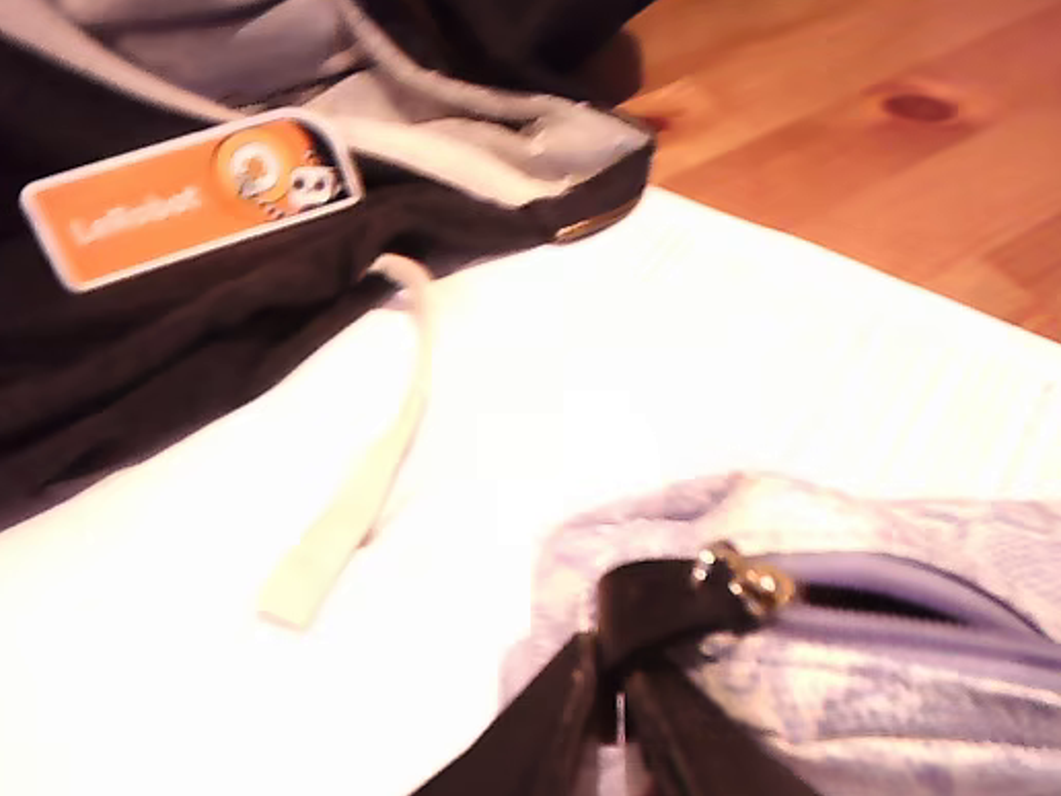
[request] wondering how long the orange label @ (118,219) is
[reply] At full length, the orange label @ (118,219) measures close to 9.7 cm.
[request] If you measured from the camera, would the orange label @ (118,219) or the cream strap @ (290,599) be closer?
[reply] Of the orange label @ (118,219) and the cream strap @ (290,599), the camera is closer to the cream strap.
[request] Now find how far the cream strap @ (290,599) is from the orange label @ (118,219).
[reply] Straight-line distance, the orange label @ (118,219) to the cream strap @ (290,599): 15.0 cm.
